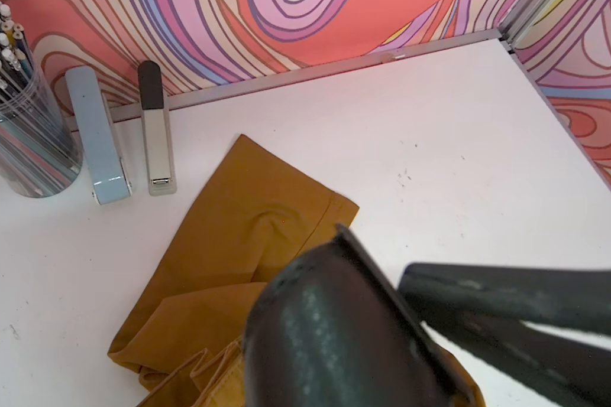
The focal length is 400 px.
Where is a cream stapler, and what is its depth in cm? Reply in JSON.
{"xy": [155, 133], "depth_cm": 47.1}
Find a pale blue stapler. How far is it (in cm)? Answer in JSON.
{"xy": [99, 140], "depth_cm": 44.1}
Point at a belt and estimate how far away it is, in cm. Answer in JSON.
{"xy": [337, 386], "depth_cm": 6.9}
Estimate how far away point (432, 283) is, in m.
0.089
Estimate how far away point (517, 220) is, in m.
0.555
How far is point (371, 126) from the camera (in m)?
0.586
